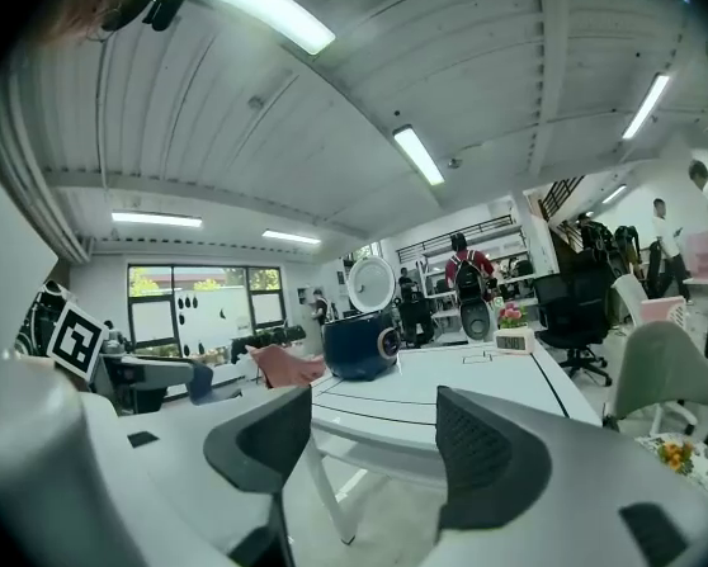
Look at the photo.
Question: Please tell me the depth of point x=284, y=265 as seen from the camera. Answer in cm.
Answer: Around 509 cm.

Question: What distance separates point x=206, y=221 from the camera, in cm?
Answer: Point x=206, y=221 sits about 275 cm away.

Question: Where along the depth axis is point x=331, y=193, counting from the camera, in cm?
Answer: 291 cm from the camera.

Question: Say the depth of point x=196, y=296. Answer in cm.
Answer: 350 cm.

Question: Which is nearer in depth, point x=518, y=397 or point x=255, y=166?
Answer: Point x=518, y=397 is nearer the lens.

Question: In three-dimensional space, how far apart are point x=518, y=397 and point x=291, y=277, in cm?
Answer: Around 532 cm, point to point.

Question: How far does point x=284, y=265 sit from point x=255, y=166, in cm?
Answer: They're about 326 cm apart.

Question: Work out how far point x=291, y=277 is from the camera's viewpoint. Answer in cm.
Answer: Somewhere near 517 cm.

